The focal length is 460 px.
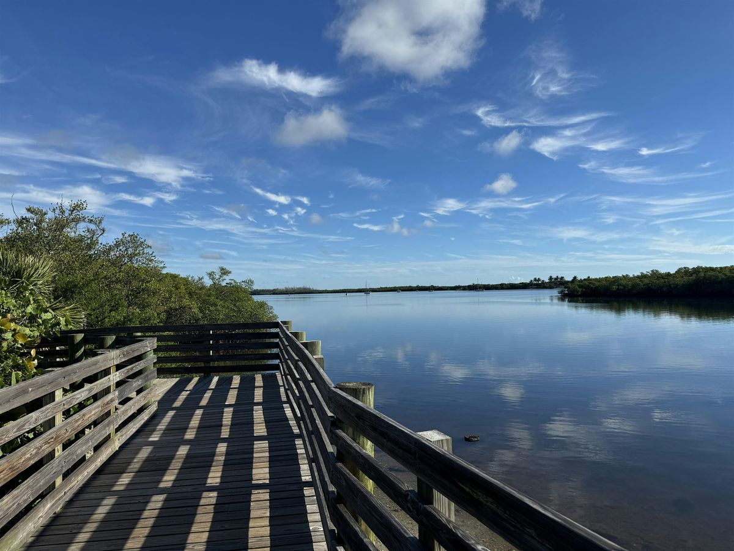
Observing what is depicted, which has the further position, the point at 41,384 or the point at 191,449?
the point at 191,449

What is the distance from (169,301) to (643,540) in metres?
24.6

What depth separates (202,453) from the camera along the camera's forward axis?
20.1ft

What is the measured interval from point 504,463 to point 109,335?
1132 cm

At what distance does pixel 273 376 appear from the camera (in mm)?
12625

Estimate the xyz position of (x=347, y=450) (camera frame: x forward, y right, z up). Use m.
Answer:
(3.24, -0.14, -1.24)

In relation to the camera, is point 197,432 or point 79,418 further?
point 197,432

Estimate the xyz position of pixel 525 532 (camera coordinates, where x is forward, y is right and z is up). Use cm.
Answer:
(140, 49, -79)

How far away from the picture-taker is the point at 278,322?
1234cm

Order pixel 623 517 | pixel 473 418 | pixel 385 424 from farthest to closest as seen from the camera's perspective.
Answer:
1. pixel 473 418
2. pixel 623 517
3. pixel 385 424

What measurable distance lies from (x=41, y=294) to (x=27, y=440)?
4.72 metres

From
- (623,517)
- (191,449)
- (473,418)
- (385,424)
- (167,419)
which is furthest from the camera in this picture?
(473,418)

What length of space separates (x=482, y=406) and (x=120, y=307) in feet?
50.5

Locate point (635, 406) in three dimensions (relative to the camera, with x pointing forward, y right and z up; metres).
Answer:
(20.83, 12.27, -5.96)

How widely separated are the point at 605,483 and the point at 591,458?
6.22ft

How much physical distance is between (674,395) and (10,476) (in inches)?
1047

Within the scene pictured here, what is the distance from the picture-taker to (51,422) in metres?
4.48

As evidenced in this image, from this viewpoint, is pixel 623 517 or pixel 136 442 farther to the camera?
pixel 623 517

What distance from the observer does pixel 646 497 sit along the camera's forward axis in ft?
38.4

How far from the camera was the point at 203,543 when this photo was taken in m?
3.80

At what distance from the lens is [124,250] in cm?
2438

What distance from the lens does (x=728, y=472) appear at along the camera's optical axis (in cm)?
1344

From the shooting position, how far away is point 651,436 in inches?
659
